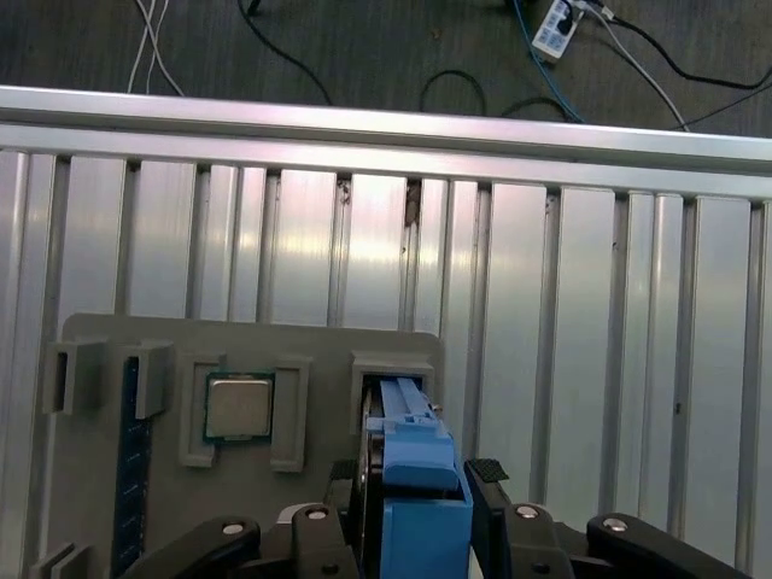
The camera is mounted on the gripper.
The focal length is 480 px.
Find the true width of the square chip. Measure in centimetres.
Looks like 3.2 centimeters.
What's the z-distance of the square chip from the camera? Measure in centimetres.
Its depth is about 24.7 centimeters.
Work out how far the blue memory stick is from the camera's viewpoint. Measure in centimetres.
About 24.2 centimeters from the camera.
